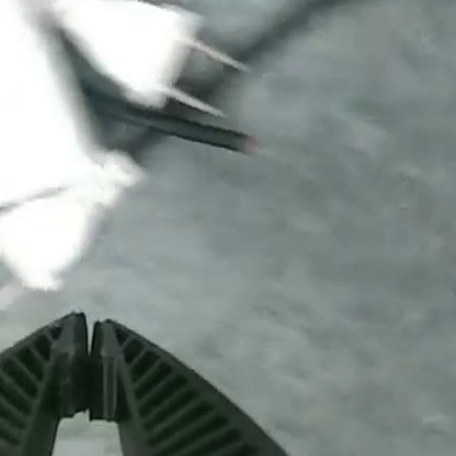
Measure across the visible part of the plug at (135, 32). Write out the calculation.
Real size ≈ 2.1 cm
Endpoints: (122, 89), (143, 1)
Size in the image = √((143 - 122)² + (89 - 1)²) = 90 px
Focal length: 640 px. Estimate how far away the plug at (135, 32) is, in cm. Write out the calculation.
Depth = focal length · real size / size in the image = 640 · 2.1 / 90 = 14.9 cm
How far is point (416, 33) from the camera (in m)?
0.16
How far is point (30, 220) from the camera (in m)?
0.16
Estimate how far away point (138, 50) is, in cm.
15.5
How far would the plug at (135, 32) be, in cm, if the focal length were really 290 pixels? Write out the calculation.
Depth = focal length · real size / size in the image = 290 · 2.1 / 90 = 6.8 cm
